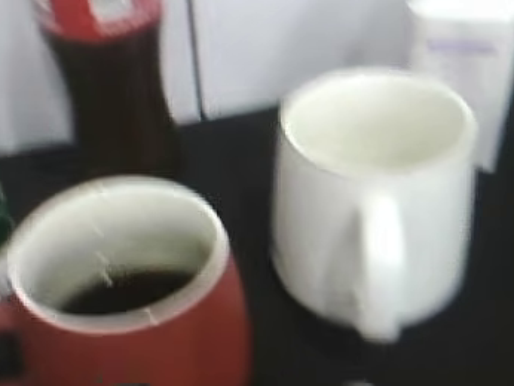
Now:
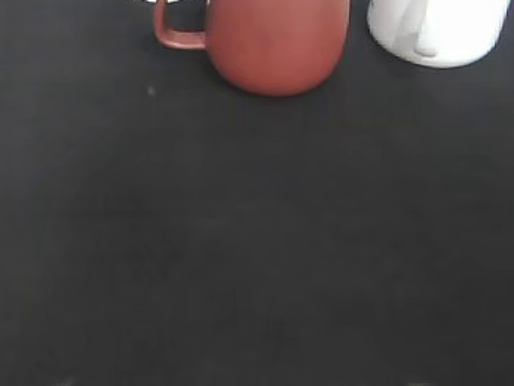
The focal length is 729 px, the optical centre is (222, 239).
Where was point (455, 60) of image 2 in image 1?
[418, 313]
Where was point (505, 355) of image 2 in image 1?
out of view
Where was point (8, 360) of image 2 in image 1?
out of view
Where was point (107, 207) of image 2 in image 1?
out of view
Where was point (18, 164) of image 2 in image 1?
out of view
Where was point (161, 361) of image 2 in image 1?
out of view
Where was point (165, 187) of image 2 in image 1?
out of view
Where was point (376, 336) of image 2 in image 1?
out of view
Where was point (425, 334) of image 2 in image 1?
out of view
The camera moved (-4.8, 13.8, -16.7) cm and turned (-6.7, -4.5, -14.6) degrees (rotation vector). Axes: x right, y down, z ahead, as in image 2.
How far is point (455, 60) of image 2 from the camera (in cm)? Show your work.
Same point in image 1: (418, 313)
Lens distortion: small
Without the rotation = (418, 313) rotated by (6.7, 4.5, 14.6) degrees = (463, 284)
Parallax in y = 284 − 60 = 224 px
Pixels from centre = 284 − 239 = 45 px
Depth = (focal length × move down − pixels from centre × move ahead) ÷ parallax = (729 × 13.8 − 45 × (-16.7)) ÷ 224 = (10060.2 − (-751.5)) ÷ 224 = 10811.7 ÷ 224 = 48.3 cm
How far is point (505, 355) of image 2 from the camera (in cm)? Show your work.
Same point in image 1: out of view, so can't triangulate
Depth ≈ 33.9 cm
